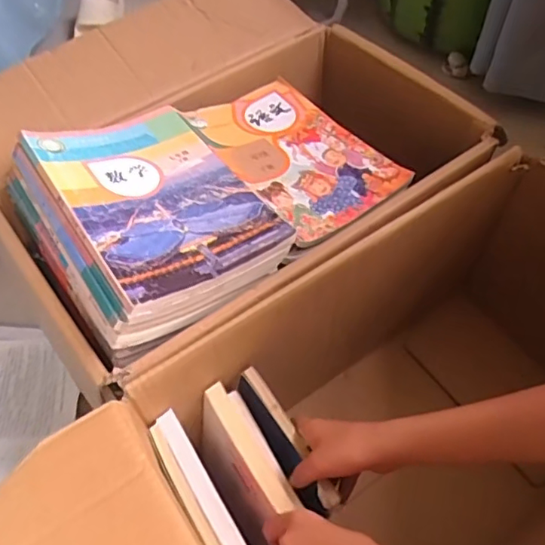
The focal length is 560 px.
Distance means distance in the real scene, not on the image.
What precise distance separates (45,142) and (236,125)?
0.25 m

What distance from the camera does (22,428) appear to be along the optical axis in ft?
2.50

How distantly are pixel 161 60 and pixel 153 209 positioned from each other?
0.872ft

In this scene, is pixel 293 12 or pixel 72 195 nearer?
pixel 72 195

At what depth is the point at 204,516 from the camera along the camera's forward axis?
19.32 inches

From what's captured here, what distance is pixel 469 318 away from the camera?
2.627 ft

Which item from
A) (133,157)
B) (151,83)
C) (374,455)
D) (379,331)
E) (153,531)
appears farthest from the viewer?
(379,331)

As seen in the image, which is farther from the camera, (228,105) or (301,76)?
(301,76)

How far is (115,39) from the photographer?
2.445 ft

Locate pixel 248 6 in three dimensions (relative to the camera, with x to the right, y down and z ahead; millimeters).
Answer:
(-35, -384, 796)

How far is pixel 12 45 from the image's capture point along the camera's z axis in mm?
1066

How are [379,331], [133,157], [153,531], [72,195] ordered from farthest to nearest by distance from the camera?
[379,331]
[133,157]
[72,195]
[153,531]

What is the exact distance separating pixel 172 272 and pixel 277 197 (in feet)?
0.60

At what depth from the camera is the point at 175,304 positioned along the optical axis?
0.51 meters

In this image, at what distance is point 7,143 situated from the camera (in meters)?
0.66

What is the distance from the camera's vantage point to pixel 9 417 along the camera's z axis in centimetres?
77.0

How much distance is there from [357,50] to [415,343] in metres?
0.43

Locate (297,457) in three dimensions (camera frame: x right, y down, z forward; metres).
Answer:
(0.023, 0.175, 0.530)

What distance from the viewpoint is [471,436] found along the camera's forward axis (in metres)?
0.44

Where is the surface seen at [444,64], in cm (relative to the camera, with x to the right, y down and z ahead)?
(36.4, -44.1, 117.8)

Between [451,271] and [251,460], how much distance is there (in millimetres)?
399

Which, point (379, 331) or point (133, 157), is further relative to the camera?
point (379, 331)

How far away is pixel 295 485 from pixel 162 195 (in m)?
0.32
